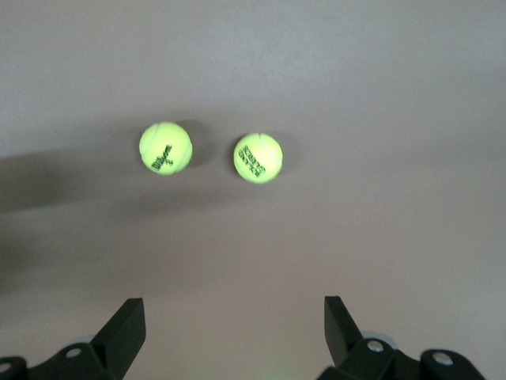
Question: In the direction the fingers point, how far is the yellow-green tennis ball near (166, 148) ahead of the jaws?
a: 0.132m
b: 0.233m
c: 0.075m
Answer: b

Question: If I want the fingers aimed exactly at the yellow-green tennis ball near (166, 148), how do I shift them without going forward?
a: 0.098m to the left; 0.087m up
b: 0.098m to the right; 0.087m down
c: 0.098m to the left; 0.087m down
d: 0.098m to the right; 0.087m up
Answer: a

